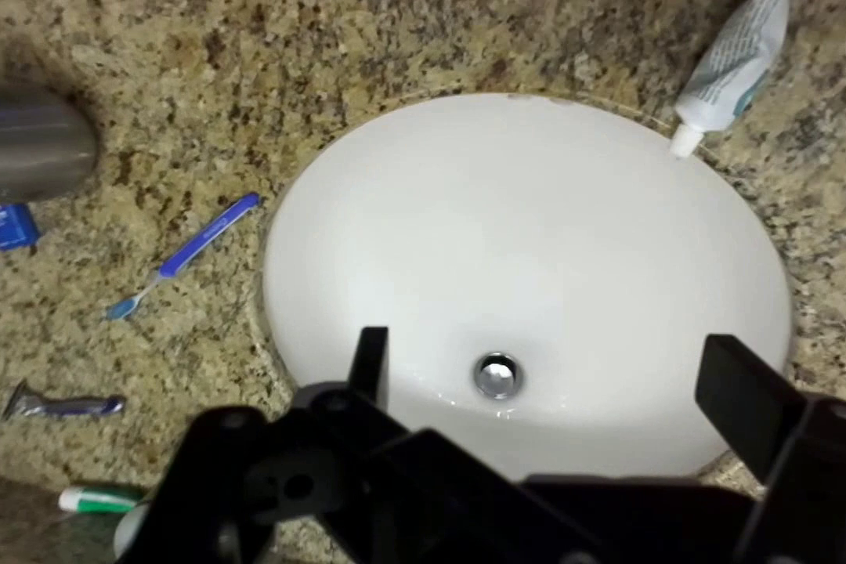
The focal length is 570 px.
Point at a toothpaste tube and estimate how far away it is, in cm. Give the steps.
Location: (734, 70)
Opposite edges: (701, 59), (755, 92)
Apparent span = √((755 - 701)² + (92 - 59)²) = 63 px
Actual span ≈ 3.6 cm
Distance from the camera = focal length × actual span / apparent span = 570 × 3.6 / 63 = 32.6 cm
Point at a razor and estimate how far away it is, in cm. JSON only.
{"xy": [64, 406], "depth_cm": 56.3}
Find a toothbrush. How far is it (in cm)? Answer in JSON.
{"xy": [204, 239], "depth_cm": 46.6}
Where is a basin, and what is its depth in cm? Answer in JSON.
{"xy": [522, 218], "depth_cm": 44.1}
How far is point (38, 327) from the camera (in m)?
0.55
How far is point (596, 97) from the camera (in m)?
0.38
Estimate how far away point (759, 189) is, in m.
0.37
